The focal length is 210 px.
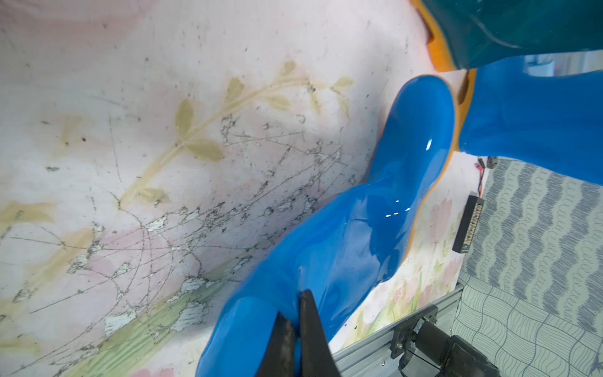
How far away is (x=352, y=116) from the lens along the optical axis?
25.4 cm

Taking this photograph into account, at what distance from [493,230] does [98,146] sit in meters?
0.88

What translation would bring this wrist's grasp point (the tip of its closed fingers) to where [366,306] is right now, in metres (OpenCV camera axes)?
(0.119, 0.148, 0.269)

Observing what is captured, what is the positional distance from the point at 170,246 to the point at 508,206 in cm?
83.7

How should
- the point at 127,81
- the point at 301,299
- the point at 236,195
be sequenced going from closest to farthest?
the point at 301,299, the point at 127,81, the point at 236,195

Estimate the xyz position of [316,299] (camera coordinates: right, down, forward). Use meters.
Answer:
(0.011, 0.060, 0.116)

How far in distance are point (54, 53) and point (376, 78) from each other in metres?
0.28

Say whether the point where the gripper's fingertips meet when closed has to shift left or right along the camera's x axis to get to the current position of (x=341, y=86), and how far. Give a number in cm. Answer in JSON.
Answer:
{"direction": "right", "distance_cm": 4.9}

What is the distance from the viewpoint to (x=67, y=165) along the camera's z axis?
0.13 m

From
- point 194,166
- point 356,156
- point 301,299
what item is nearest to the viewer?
point 301,299

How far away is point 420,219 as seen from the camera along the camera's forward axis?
412 millimetres

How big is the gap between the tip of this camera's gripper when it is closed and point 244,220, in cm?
12.1

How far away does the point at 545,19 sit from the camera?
8.78 inches

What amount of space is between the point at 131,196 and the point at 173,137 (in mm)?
49

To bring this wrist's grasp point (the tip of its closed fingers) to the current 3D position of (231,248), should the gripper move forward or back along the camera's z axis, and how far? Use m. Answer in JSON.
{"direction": "forward", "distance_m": 0.106}

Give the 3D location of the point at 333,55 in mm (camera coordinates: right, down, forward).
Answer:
(37, -125, 220)

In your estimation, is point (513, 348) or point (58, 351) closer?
point (58, 351)

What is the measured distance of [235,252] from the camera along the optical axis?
205mm

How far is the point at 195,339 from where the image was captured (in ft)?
0.66

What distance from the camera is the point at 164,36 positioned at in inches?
5.60

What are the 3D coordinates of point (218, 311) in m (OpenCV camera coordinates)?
(-0.077, 0.118, 0.208)

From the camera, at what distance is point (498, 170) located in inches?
24.98

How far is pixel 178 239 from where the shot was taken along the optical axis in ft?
0.57

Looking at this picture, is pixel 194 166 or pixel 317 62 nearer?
pixel 194 166

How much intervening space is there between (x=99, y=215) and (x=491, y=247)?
88.1 centimetres

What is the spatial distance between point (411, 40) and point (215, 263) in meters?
0.35
